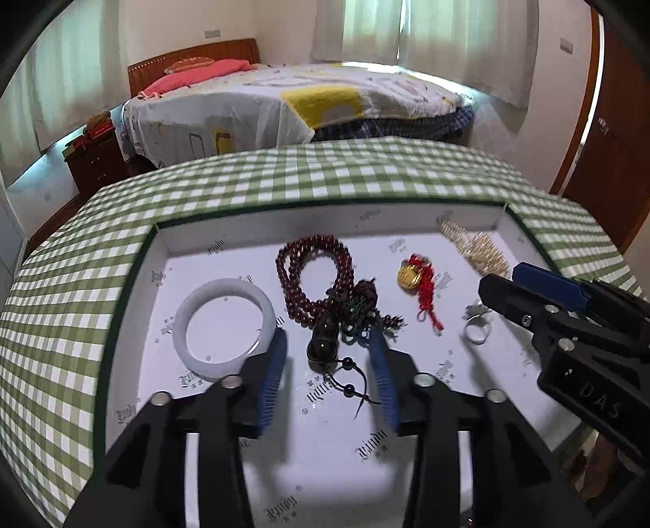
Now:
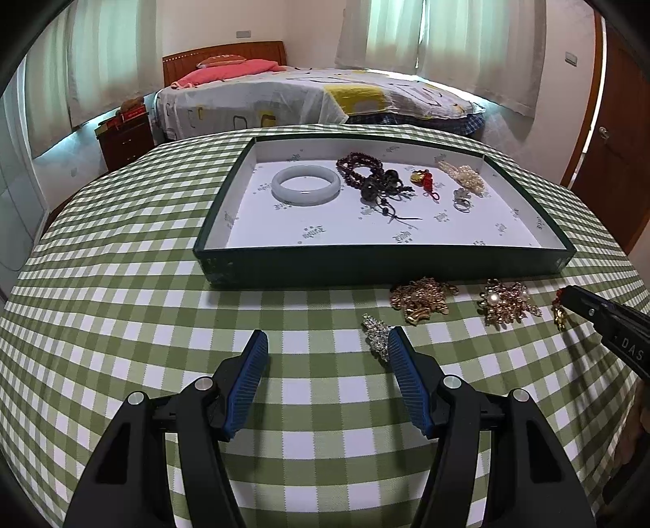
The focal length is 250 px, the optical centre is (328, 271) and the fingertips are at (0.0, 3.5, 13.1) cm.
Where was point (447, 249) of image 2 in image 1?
out of view
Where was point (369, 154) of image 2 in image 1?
[332, 232]
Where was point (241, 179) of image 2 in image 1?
[139, 309]
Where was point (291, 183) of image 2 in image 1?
[205, 323]
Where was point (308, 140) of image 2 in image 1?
[233, 219]
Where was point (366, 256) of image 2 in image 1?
out of view
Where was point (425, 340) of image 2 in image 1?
out of view
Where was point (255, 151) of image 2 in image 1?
[160, 243]
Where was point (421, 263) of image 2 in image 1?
out of view
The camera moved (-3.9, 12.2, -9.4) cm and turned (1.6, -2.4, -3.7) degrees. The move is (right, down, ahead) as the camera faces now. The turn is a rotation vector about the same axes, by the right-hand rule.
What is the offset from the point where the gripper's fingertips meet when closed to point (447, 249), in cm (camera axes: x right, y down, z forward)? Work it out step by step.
In image 1: out of view, so can't triangulate
Estimated depth ≈ 14.0 cm
Right of the camera ≈ 7.3 cm
Down from the camera ≈ -1.4 cm
Offset = (right, down, depth) − fingertips = (7.3, -1.4, 14.0) − (0.0, 3.5, 13.1) = (7.3, -4.9, 0.9) cm
If I closed now, would that point be between the fingertips? no
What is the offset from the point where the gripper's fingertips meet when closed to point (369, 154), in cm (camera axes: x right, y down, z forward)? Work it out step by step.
In image 1: (332, 232)
Lens distortion: too large to triangulate
Estimated depth ≈ 29.1 cm
Right of the camera ≈ 5.2 cm
Down from the camera ≈ -15.1 cm
Offset = (right, down, depth) − fingertips = (5.2, -15.1, 29.1) − (0.0, 3.5, 13.1) = (5.2, -18.6, 16.0) cm
If I closed now, would that point be between the fingertips? no
